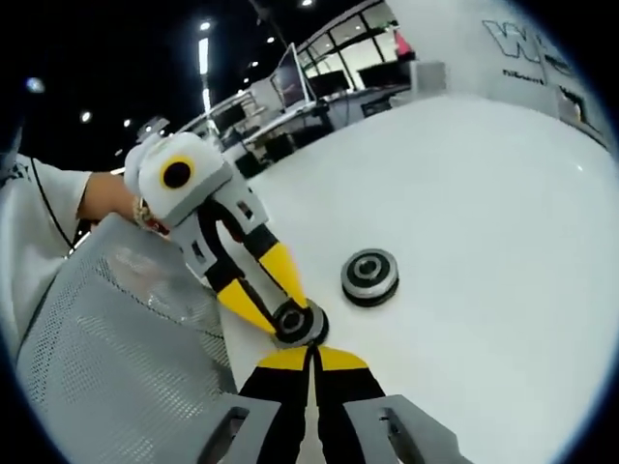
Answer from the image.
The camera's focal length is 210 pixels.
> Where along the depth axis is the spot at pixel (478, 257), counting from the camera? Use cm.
12.3cm.
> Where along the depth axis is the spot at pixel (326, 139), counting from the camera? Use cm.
54.8cm.
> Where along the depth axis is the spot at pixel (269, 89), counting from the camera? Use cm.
372.8cm.
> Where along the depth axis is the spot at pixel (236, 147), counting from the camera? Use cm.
301.7cm.
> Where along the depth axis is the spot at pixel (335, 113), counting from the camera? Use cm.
177.9cm.
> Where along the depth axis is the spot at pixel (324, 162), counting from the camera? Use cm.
39.4cm.
